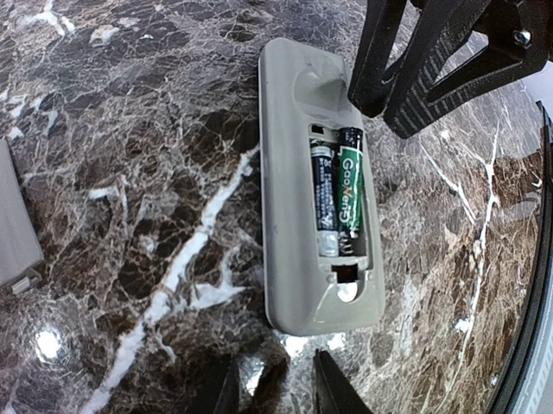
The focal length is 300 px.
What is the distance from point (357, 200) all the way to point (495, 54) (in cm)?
8.3

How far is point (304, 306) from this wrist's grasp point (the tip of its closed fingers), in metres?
0.024

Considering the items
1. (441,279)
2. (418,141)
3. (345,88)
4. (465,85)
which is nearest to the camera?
(465,85)

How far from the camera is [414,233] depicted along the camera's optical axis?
14.7 centimetres

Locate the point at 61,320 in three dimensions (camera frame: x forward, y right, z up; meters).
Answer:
(0.079, -0.071, -0.038)

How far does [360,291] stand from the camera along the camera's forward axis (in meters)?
0.099

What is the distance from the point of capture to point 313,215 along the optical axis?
0.102 metres

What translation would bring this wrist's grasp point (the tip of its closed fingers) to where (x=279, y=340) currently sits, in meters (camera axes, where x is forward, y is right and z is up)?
(0.014, 0.002, 0.003)

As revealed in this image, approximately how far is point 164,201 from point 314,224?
0.180 ft

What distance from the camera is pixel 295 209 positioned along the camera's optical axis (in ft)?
0.335

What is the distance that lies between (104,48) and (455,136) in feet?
0.778

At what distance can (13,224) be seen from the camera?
2.91 inches

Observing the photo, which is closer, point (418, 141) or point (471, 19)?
point (471, 19)

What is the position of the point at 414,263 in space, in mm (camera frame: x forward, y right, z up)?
(142, 76, -29)

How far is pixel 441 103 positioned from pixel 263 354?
0.110 meters

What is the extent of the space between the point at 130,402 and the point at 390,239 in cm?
13.4

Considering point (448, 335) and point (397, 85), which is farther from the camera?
point (448, 335)

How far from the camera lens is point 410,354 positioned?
0.127 m

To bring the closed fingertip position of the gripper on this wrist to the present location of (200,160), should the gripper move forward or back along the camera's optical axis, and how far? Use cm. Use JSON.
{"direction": "forward", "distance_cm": 2.1}

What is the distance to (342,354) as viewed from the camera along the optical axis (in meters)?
0.114

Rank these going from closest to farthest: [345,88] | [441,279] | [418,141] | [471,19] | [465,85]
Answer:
[471,19], [465,85], [345,88], [441,279], [418,141]

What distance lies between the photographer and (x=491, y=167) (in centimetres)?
20.9

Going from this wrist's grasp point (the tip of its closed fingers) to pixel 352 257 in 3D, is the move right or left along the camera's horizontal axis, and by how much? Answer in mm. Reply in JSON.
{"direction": "right", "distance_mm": 28}

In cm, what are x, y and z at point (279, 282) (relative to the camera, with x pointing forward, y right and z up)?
(9.5, 0.3, -2.4)

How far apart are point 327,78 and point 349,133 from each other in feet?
0.107

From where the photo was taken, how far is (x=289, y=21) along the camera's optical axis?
0.158 metres

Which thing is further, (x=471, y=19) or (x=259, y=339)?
(x=259, y=339)
